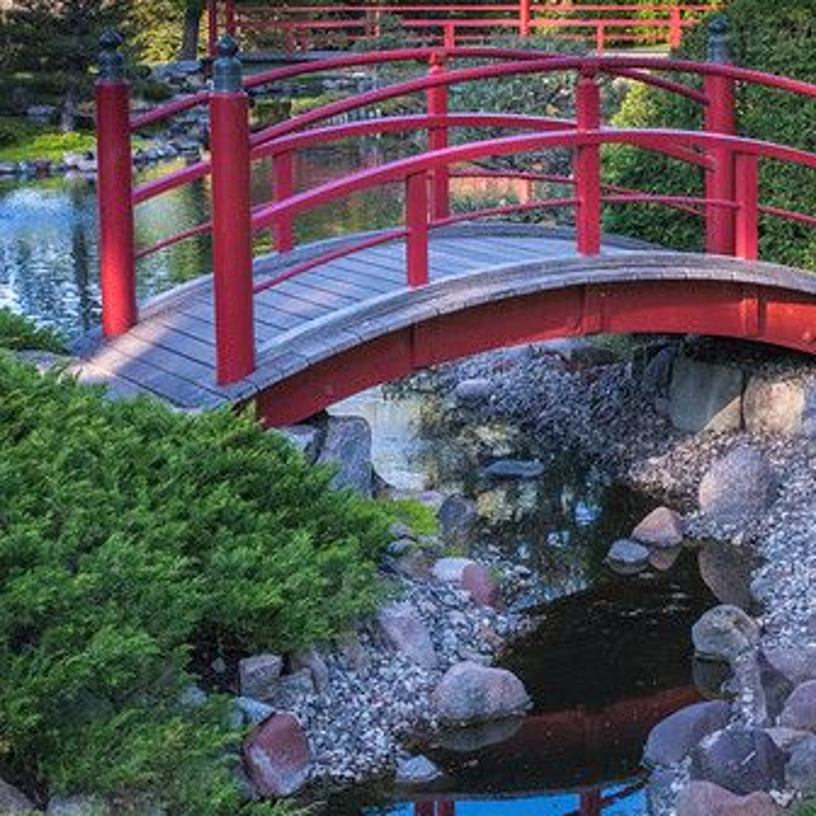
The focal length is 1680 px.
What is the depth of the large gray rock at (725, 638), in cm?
768.4
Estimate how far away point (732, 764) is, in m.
5.809
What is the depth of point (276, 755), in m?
6.383
